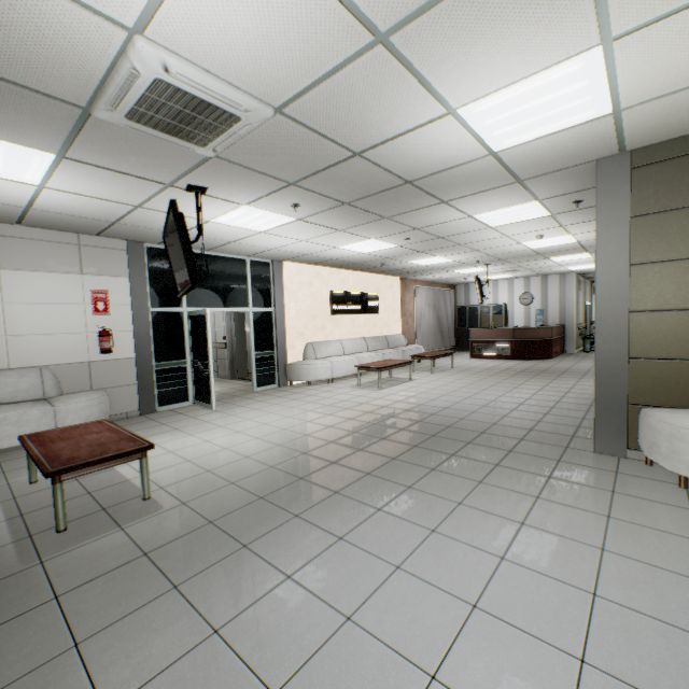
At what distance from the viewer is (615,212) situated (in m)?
3.70

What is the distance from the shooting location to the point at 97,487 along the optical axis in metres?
3.60

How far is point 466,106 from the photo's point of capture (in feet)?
9.04

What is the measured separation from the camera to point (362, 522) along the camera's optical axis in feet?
9.11

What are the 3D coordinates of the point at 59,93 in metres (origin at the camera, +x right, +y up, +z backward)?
(-1.99, 1.76, -2.41)

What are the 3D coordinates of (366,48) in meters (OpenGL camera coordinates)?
(0.14, 1.84, -2.14)

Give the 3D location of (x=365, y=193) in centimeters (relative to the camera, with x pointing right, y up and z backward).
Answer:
(27, 198, -450)

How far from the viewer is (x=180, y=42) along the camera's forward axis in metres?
2.03

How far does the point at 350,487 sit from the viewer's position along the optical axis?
338 cm

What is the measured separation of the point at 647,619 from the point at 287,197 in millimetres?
4942

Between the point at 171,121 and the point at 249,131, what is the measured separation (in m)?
0.59

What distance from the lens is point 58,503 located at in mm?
2787

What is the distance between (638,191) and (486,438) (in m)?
3.25

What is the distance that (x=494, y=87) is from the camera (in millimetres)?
2531

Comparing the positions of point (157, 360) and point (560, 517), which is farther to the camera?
point (157, 360)

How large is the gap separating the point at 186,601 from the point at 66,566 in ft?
3.44

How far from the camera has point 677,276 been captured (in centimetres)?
345

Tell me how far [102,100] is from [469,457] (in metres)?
4.67

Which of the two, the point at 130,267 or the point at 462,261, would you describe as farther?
the point at 462,261

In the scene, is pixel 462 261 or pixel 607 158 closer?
pixel 607 158

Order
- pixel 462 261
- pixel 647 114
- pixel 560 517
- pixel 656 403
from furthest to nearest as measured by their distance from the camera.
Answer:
pixel 462 261 > pixel 656 403 > pixel 647 114 > pixel 560 517

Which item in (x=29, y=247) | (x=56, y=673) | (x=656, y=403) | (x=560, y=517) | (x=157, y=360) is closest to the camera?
(x=56, y=673)

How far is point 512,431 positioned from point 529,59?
13.7 feet
